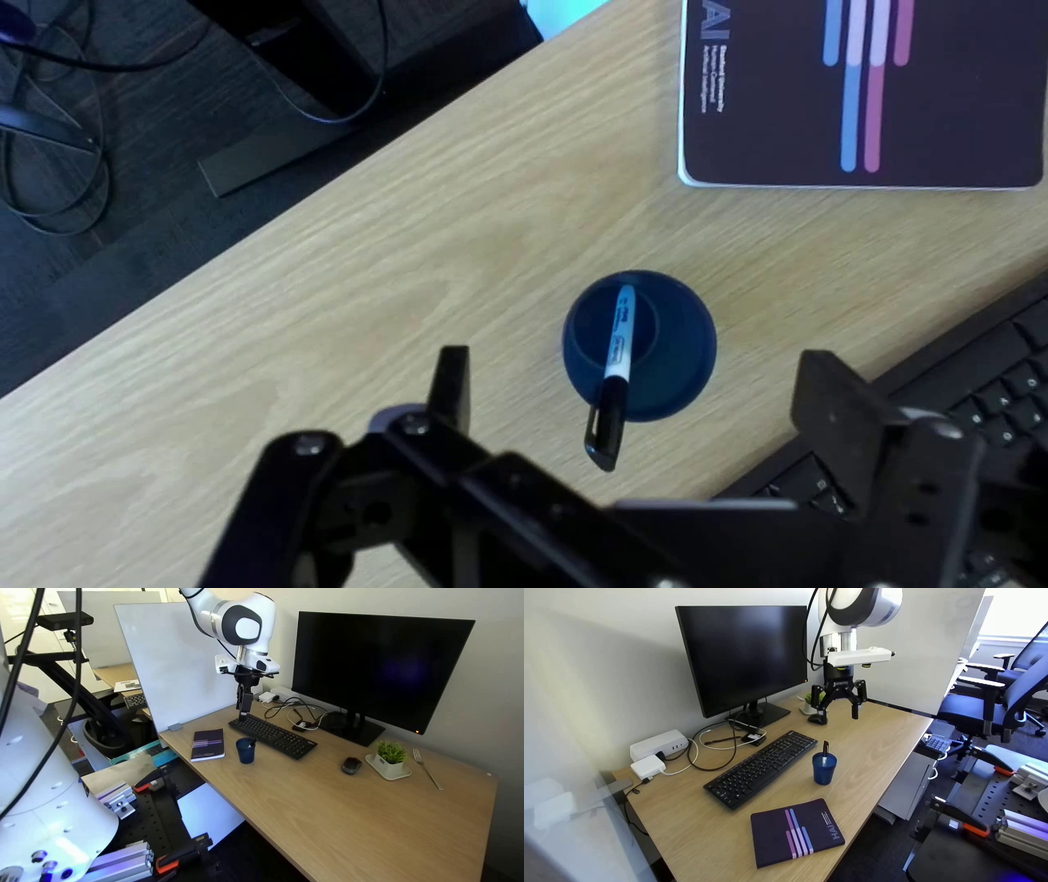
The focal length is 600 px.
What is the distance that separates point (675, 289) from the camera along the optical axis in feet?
0.981

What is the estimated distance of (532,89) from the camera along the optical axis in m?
0.369

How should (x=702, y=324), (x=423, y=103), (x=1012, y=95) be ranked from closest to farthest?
(x=702, y=324) → (x=1012, y=95) → (x=423, y=103)

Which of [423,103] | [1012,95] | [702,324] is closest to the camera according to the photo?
[702,324]

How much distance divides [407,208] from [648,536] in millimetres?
318

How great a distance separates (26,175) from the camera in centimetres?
113.5

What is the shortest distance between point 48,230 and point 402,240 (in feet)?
3.724

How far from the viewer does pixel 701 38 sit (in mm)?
357

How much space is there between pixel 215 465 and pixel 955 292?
19.17 inches

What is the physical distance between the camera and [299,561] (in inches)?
3.22

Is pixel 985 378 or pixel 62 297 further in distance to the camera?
pixel 62 297

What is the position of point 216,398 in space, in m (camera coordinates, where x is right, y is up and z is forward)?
(-0.199, -0.066, 0.389)

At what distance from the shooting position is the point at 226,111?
1120 millimetres

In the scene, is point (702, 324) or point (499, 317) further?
point (499, 317)

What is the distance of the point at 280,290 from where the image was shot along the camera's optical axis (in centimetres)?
38.2

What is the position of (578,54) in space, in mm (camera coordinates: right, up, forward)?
(33, 149, 367)

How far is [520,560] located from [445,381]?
5.7 centimetres

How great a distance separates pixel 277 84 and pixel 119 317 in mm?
545

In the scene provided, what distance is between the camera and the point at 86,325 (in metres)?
1.167

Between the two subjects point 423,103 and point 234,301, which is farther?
point 423,103

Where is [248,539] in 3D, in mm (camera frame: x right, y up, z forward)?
(-39, -35, 85)

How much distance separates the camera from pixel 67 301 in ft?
3.813

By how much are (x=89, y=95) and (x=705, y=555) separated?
4.563 ft
